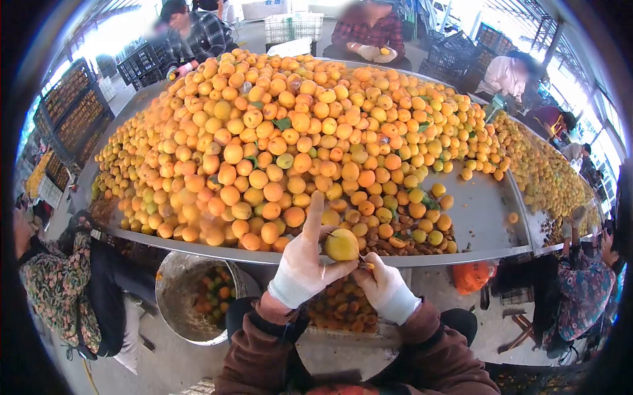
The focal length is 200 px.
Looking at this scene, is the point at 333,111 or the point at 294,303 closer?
the point at 294,303

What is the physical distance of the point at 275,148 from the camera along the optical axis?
0.436 m

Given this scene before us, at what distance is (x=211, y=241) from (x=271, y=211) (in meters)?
0.162

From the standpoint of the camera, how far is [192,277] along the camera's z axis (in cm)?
64.5

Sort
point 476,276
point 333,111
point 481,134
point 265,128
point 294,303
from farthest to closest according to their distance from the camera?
1. point 476,276
2. point 481,134
3. point 333,111
4. point 265,128
5. point 294,303

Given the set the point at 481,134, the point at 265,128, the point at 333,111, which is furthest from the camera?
the point at 481,134

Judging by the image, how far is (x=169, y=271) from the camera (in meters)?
0.510

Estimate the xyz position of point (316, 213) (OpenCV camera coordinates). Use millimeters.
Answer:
(-10, 5, 264)

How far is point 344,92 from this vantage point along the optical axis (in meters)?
0.488

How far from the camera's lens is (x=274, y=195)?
45.4 cm

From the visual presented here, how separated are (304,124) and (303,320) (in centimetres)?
42.3

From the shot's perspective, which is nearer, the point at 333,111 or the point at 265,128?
the point at 265,128

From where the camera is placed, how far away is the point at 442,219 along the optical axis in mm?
501

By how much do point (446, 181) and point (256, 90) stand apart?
673mm

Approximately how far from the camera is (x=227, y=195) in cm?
42.4

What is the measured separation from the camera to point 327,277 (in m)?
0.275

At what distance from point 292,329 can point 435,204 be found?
48.2 cm

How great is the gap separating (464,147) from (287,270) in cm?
75.5

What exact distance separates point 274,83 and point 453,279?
1.086 m

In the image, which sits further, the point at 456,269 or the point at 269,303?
the point at 456,269

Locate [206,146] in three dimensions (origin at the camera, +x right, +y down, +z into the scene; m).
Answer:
(-0.280, -0.152, 0.409)

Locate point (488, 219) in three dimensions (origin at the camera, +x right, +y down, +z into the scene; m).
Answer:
(0.560, 0.032, 0.527)

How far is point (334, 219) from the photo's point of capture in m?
0.494
